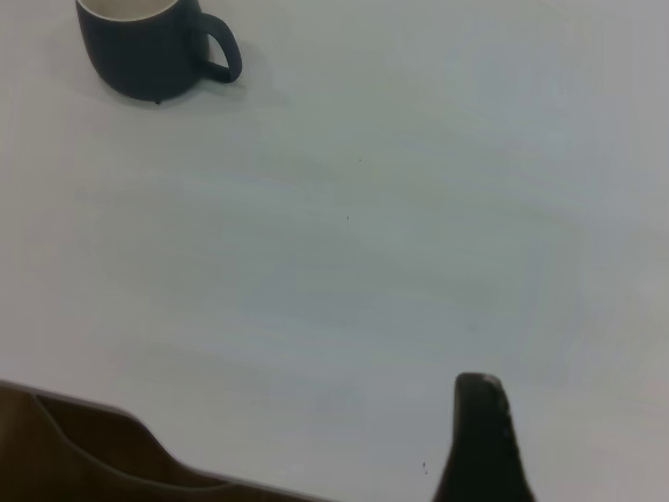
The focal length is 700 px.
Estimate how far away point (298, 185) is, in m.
0.54
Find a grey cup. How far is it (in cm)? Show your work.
Location: (146, 45)
Endpoints: (85, 42), (200, 8)
Size in the image = sqrt((200 - 85)^2 + (42 - 8)^2) = 120 px
True size ≈ 9.1 cm
Distance from the camera = focal length * true size / size in the image = 700 * 9.1 / 120 = 53.1 cm
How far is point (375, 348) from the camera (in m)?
0.48
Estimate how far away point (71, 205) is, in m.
0.53
